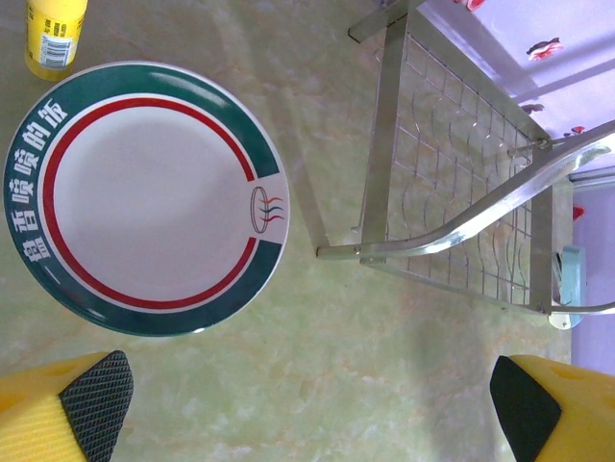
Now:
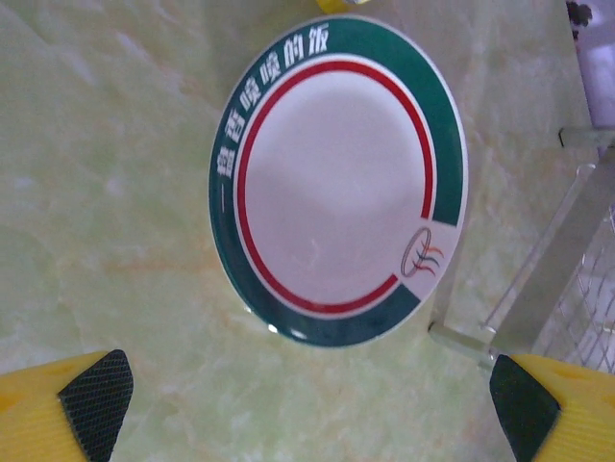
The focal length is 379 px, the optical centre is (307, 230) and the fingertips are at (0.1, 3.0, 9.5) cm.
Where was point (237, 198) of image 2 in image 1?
[69, 266]
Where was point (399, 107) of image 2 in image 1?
[171, 112]
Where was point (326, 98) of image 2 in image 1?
[101, 146]
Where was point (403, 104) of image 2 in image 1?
[172, 108]
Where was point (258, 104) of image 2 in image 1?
[36, 192]
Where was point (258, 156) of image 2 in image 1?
[69, 225]
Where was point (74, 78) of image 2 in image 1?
out of view
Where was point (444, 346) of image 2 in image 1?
[341, 259]
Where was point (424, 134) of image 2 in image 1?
[207, 118]
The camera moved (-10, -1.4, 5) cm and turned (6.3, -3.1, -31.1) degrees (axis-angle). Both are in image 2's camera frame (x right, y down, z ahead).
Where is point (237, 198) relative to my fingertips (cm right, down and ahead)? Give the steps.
Match in image 1: (69, 266)
Lens distortion: small
With the camera's turn undone = (69, 266) rotated by (-6.3, 3.1, 31.1) degrees = (100, 185)
Disparity in x = 100 - 237 = -137 px
Pixels from centre = 100 - 307 = -207 px
Depth = (focal length * move right - pixels from centre * move ahead) / disparity = (379 * (-10) - (-207) * 5) / (-137) = (-3790 - (-1035)) / (-137) = -2755 / (-137) = 20.1 cm
Right of the camera = (x - centre x) * depth / focal length = (237 - 307) * 20.1 / 379 = -3.7 cm
Down from the camera = (y - centre y) * depth / focal length = (198 - 230) * 20.1 / 379 = -1.7 cm
Offset = (right, down, depth) - fingertips = (-3.7, -1.7, 20.1) - (0.1, 3.0, 9.5) = (-3.8, -4.7, 10.6) cm
Between the fingers? no
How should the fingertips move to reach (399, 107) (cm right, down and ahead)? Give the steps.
Match in image 1: (171, 112)
Lens distortion: small
With the camera's turn undone = (171, 112) rotated by (-6.3, 3.1, 31.1) degrees = (263, 111)
Disparity in x = 263 - 399 = -136 px
Pixels from centre = 263 - 307 = -44 px
Depth = (focal length * move right - pixels from centre * move ahead) / disparity = (379 * (-10) - (-44) * 5) / (-136) = (-3790 - (-220)) / (-136) = -3570 / (-136) = 26.2 cm
Right of the camera = (x - centre x) * depth / focal length = (399 - 307) * 26.2 / 379 = 6.4 cm
Down from the camera = (y - centre y) * depth / focal length = (107 - 230) * 26.2 / 379 = -8.5 cm
Offset = (right, down, depth) - fingertips = (6.4, -8.5, 26.2) - (0.1, 3.0, 9.5) = (6.3, -11.5, 16.7) cm
Between the fingers? no
